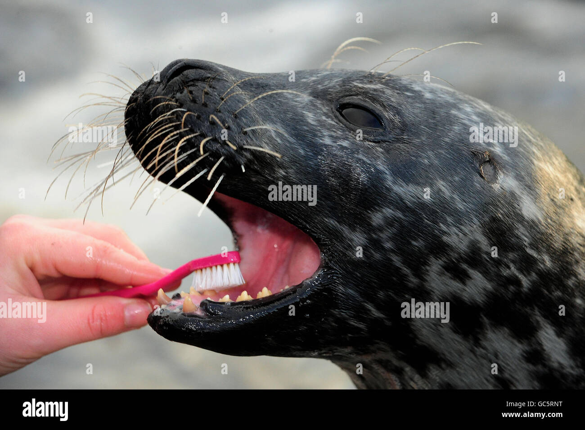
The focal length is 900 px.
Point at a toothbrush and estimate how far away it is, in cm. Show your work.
Pixel: (201, 280)
Opposite edges: (78, 298), (239, 266)
Apparent span = sqrt((239 - 78)^2 + (298 - 266)^2) = 164 px
True span: about 8.0 cm
Depth = focal length * true span / apparent span = 900 * 8.0 / 164 = 43.9 cm
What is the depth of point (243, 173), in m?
0.404
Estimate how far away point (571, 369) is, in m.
0.409
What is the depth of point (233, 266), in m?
0.441
